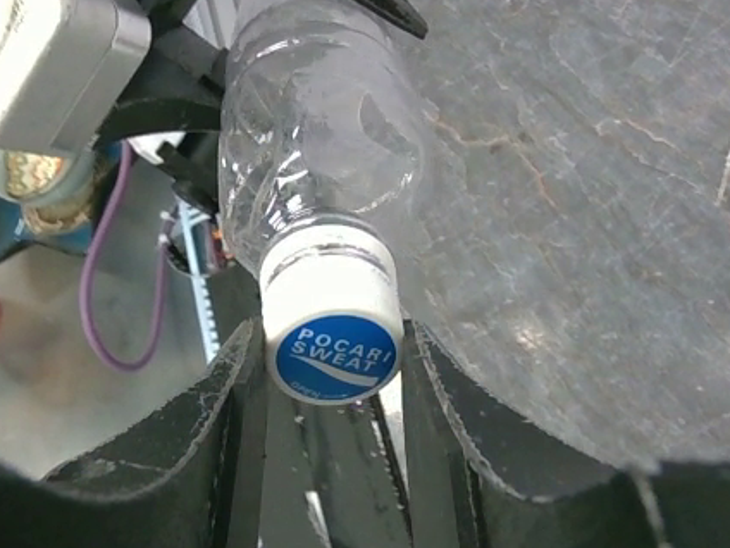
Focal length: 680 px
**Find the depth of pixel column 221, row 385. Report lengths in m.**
0.104 metres

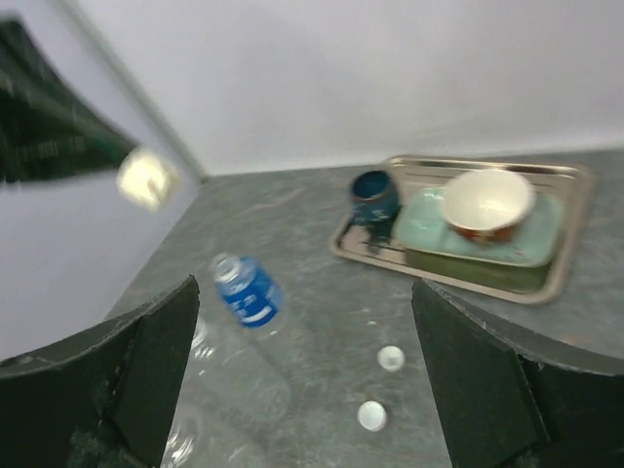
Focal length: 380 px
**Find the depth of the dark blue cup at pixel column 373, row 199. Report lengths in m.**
0.619 metres

